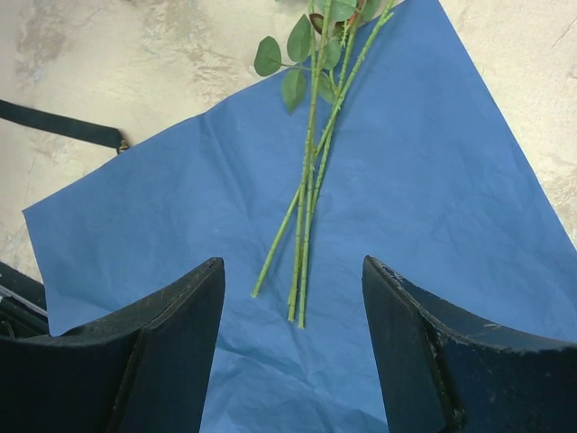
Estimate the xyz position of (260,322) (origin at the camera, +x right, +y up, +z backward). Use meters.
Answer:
(-0.038, -0.107, -0.378)

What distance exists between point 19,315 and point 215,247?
0.977 ft

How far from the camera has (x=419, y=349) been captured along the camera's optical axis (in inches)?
3.15

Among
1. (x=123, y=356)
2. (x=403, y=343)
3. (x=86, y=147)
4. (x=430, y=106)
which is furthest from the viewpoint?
(x=86, y=147)

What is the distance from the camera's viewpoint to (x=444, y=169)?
1.115 feet

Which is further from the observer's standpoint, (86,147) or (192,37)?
(86,147)

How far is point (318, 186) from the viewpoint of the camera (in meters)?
0.364

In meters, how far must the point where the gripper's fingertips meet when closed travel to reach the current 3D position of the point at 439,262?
0.234

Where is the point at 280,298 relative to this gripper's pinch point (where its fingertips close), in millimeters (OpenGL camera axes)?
(-14, -62, -224)

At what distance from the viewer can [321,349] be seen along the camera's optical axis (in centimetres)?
36.1

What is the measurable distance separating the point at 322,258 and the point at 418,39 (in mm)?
240

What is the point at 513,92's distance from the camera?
1.073 feet

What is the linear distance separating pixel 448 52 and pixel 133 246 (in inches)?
15.52

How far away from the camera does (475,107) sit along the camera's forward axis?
0.335 meters

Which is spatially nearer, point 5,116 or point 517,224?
point 517,224

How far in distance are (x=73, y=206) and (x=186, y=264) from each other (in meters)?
0.172

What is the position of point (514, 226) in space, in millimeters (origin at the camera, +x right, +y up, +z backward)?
(200, -4, -322)

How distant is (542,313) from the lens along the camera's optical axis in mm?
313

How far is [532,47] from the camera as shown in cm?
32.5

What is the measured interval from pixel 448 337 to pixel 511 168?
31.9 centimetres

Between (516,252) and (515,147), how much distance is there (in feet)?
0.316

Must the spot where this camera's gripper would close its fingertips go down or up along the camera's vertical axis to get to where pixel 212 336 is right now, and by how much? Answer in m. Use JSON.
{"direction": "down", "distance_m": 0.023}

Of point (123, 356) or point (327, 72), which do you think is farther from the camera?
point (327, 72)

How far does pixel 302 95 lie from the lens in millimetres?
375

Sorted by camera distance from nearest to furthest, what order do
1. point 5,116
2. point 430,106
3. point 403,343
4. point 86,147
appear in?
point 403,343 → point 430,106 → point 86,147 → point 5,116

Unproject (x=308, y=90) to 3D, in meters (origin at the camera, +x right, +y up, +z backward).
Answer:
(0.014, 0.139, -0.376)

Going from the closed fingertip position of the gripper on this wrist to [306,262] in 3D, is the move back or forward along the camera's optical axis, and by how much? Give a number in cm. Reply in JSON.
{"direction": "forward", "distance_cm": 21.2}
